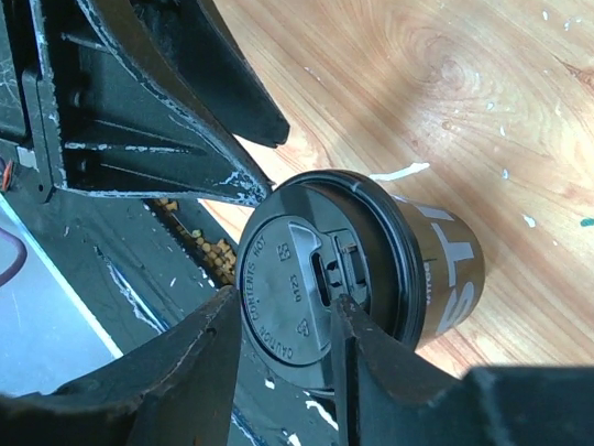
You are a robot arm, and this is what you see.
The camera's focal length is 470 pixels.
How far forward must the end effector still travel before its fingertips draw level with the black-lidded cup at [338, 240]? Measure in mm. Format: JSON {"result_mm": 23}
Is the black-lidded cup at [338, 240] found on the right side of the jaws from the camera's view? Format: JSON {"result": true}
